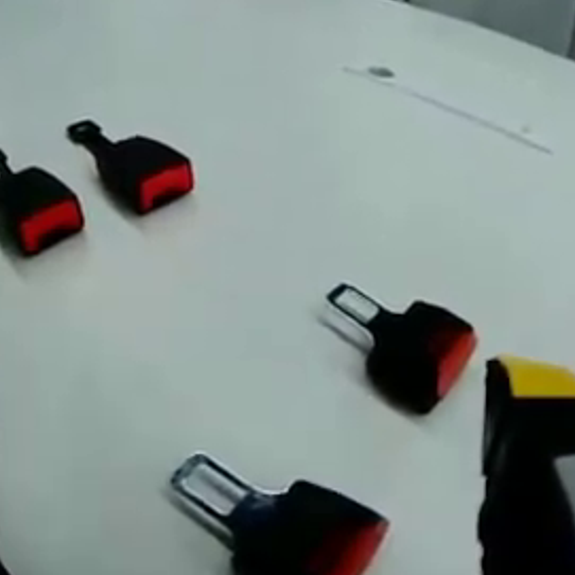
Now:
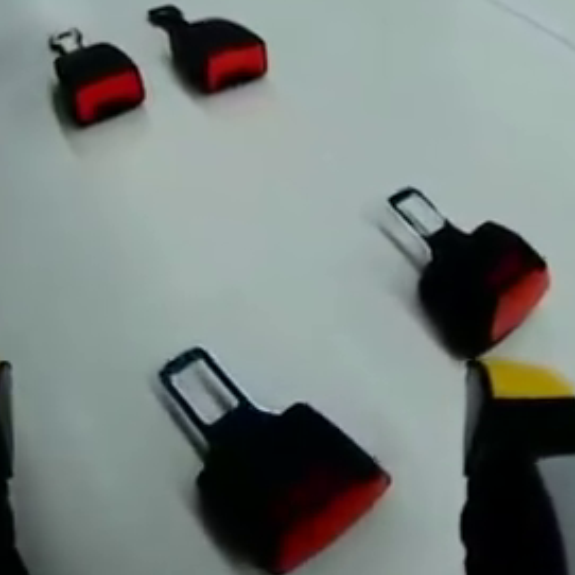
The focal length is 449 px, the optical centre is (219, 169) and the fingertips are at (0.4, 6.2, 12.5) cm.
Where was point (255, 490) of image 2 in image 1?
[285, 553]
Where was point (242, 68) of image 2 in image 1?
[172, 188]
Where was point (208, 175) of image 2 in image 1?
[160, 295]
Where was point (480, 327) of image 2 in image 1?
[427, 388]
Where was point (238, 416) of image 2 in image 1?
[249, 503]
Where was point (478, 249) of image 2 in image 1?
[412, 325]
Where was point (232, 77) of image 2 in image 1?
[163, 196]
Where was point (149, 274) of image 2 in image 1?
[130, 395]
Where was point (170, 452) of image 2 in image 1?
[197, 544]
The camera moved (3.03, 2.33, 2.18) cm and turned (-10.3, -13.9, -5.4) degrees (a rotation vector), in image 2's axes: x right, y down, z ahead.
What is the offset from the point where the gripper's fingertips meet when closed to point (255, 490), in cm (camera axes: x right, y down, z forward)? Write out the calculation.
Same point in image 1: (285, 553)
Lens distortion: large, but it has little effect on this depth
Corrected for the turn = (285, 553) rotated by (10.3, 13.9, 5.4) degrees = (355, 455)
Shift in x = 355 − 255 = 100 px
Pixels from centre = 355 − 219 = 136 px
Depth = (focal length × move right − pixels from centre × move ahead) ÷ shift = (449 × 3.03 − 136 × 2.18) ÷ 100 = (1360.47 − 296.48) ÷ 100 = 1063.99 ÷ 100 = 10.6 cm
Right of the camera ≈ 1.1 cm
Down from the camera ≈ 9.3 cm
Offset = (right, down, depth) − fingertips = (1.1, 9.3, 10.6) − (0.4, 6.2, 12.5) = (0.7, 3.1, -1.9) cm
Between the fingers? no
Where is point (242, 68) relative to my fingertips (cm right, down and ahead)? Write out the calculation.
Same point in image 1: (172, 188)
Lens distortion: small
Corrected for the turn = (172, 188) rotated by (10.3, 13.9, 5.4) degrees = (284, 107)
Shift in x = 284 − 242 = 42 px
Pixels from centre = 284 − 219 = 65 px
Depth = (focal length × move right − pixels from centre × move ahead) ÷ shift = (449 × 3.03 − 65 × 2.18) ÷ 42 = (1360.47 − 141.7) ÷ 42 = 1218.77 ÷ 42 = 29.0 cm
Right of the camera = (x − centre x) × depth ÷ focal length = (242 − 219) × 29.0 ÷ 449 = 1.5 cm
Down from the camera = (y − centre y) × depth ÷ focal length = (68 − 169) × 29.0 ÷ 449 = -6.5 cm
Offset = (right, down, depth) − fingertips = (1.5, -6.5, 29.0) − (0.4, 6.2, 12.5) = (1.1, -12.7, 16.5) cm
Between the fingers? no
